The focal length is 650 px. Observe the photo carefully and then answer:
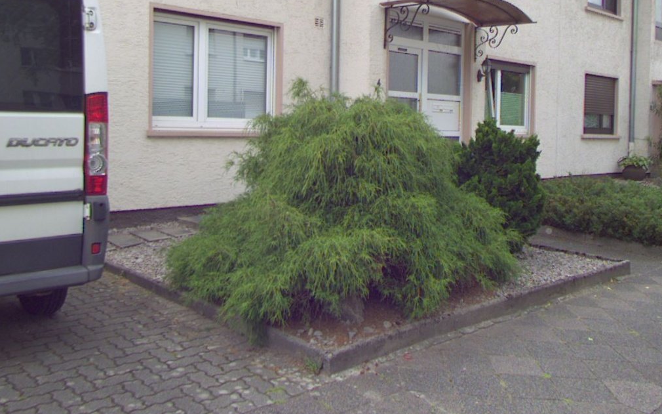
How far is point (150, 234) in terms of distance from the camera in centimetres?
684

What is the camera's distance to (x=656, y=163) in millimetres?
16273

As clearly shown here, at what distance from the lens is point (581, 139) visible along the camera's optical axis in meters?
14.4

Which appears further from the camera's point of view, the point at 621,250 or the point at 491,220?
the point at 621,250

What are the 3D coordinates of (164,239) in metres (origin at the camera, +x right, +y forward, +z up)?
(-1.73, 6.75, -0.32)

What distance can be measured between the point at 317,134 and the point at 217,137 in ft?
11.7

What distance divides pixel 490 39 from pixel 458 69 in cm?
170

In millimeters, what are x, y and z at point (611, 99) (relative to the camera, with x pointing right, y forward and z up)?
(6579, 15410, 2451)

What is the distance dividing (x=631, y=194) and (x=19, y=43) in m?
7.50

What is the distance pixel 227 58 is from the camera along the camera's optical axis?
810cm

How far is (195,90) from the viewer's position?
7667 millimetres

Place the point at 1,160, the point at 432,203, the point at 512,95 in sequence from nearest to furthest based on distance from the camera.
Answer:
the point at 1,160
the point at 432,203
the point at 512,95

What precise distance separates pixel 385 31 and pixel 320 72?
1.05 metres

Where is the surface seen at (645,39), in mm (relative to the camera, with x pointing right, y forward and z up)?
(7705, 15961, 3959)

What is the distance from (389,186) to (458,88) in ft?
21.1

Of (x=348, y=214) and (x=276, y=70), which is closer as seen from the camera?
(x=348, y=214)

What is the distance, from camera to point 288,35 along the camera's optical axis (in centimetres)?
847

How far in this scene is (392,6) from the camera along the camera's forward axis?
355 inches

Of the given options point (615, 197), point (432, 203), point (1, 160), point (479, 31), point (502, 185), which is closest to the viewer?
point (1, 160)

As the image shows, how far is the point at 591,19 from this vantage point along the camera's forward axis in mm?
14330

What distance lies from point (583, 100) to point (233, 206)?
37.4ft

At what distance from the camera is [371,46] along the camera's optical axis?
8.63 metres

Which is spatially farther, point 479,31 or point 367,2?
point 479,31
